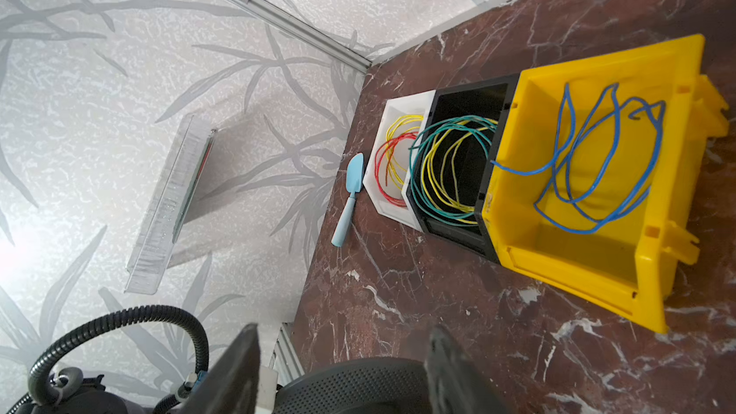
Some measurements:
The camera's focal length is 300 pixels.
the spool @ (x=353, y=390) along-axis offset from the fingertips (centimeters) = 8
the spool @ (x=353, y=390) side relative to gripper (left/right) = right
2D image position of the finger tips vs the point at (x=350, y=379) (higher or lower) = higher
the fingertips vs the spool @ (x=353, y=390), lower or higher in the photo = higher
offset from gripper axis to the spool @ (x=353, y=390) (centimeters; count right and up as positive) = [1, -17]
